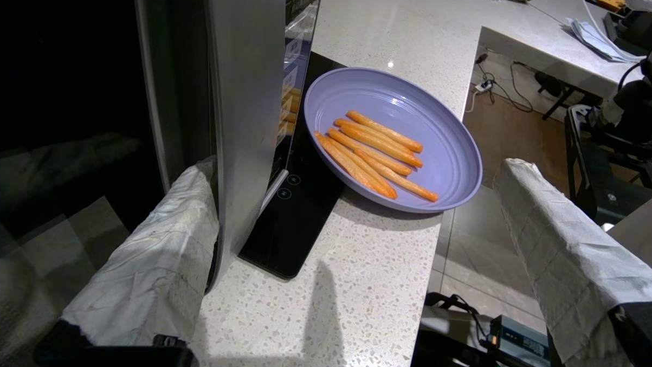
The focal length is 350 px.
What distance is pixel (640, 158) from the camera at?
approximately 55.9 cm
Pixel (184, 219) and pixel (212, 310): which of them is farther from the lens?
pixel (212, 310)
Pixel (291, 294) to pixel (290, 261), how far?
approximately 2.4 cm
how far away is pixel (290, 261) from the camera in this shot
approximately 25.8 cm
distance camera pixel (285, 321)
approximately 23.3 cm
Pixel (285, 321) is how far from pixel (184, 219)?
approximately 16.5 cm
Where along the depth axis is pixel (246, 351), counting from the camera?
approximately 21.5 cm
